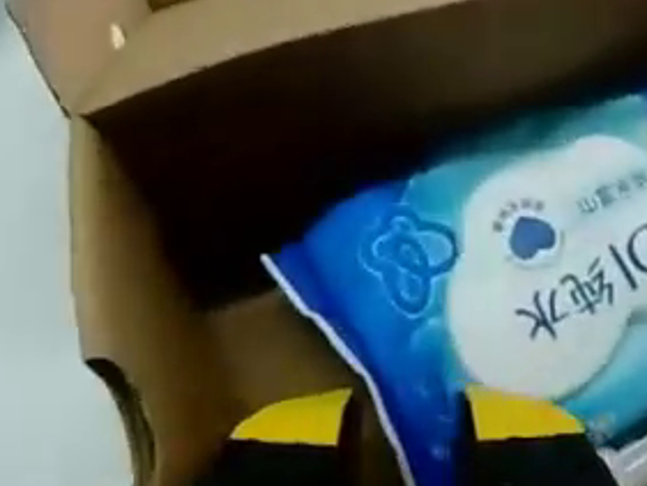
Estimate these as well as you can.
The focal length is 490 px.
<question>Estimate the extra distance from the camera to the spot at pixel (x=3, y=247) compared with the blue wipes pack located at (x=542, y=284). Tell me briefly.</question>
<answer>About 6.9 cm further away.</answer>
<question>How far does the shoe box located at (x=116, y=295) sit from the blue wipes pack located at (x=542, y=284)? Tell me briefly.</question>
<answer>About 11.7 cm, straight-line.</answer>
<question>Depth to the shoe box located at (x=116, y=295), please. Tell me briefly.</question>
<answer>I'd estimate 10.1 cm.</answer>
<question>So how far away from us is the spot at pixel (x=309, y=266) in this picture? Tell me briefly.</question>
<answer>15.1 cm from the camera.</answer>
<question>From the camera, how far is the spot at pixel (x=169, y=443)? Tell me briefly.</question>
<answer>The depth is 9.5 cm.</answer>
